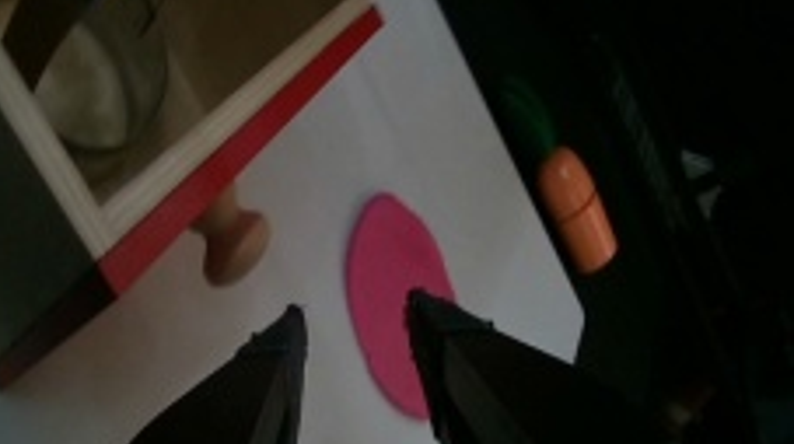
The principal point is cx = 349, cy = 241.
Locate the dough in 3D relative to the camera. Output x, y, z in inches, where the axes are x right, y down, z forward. [0.9, 1.5, 10.3]
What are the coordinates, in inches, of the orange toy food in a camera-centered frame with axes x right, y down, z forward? [6.7, -0.8, 16.1]
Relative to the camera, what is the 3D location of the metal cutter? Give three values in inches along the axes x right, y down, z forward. [-2.2, -1.6, 4.7]
